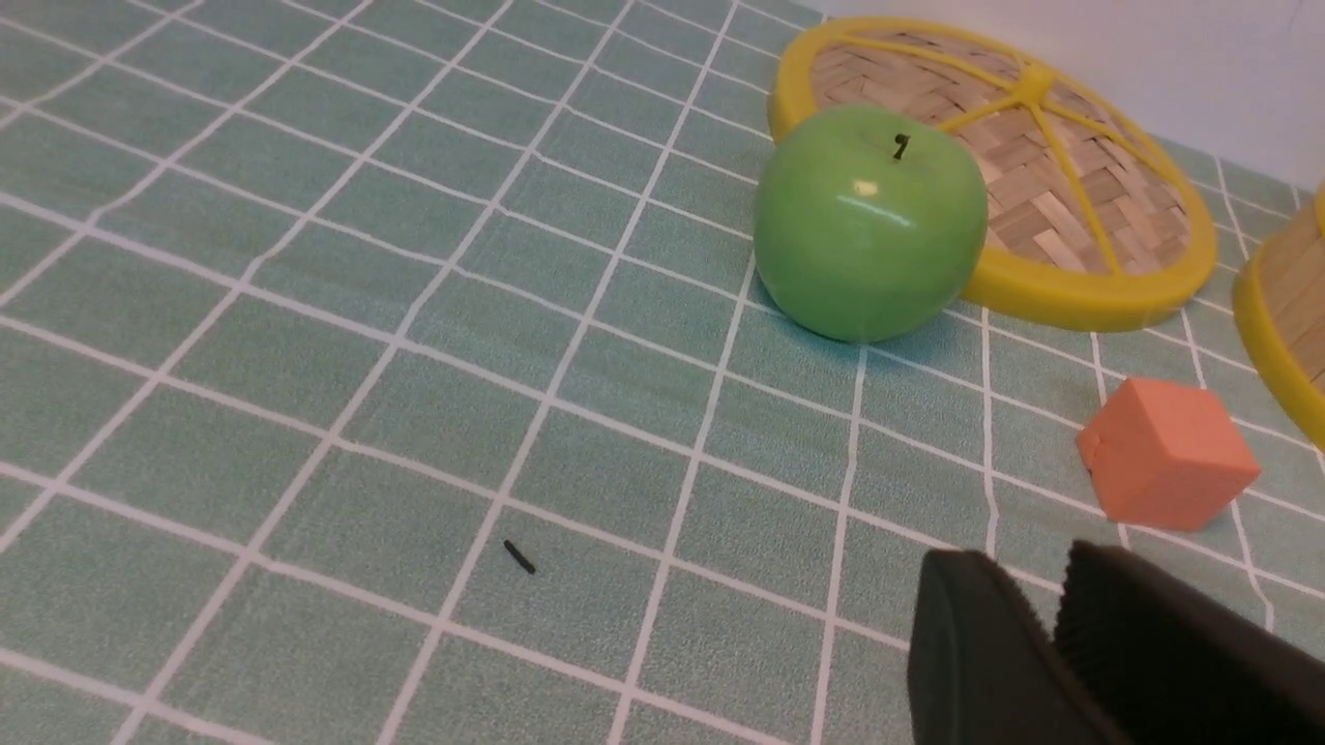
| the apple near (870, 221) physical width | 3.0 in |
| the orange cube near (1165, 467) depth from viewpoint | 11.5 in |
| depth at the apple near (870, 221) | 11.4 in |
